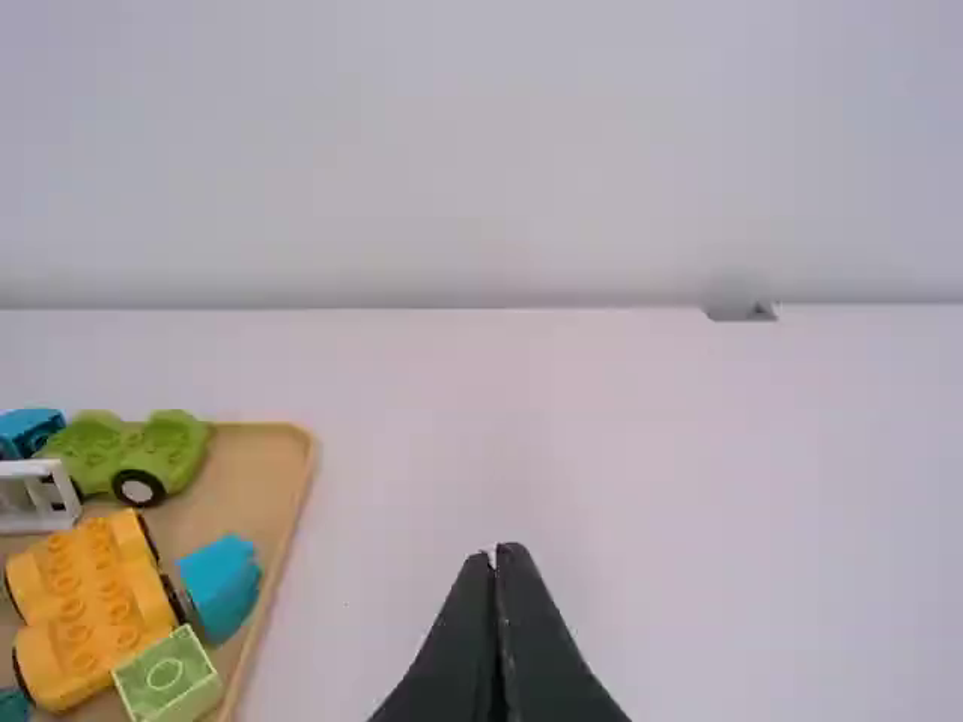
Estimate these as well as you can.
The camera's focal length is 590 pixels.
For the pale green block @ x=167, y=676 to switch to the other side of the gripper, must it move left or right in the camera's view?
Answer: right
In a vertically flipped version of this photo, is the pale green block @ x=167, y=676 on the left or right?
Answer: left
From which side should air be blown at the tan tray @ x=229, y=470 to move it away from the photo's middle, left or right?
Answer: right
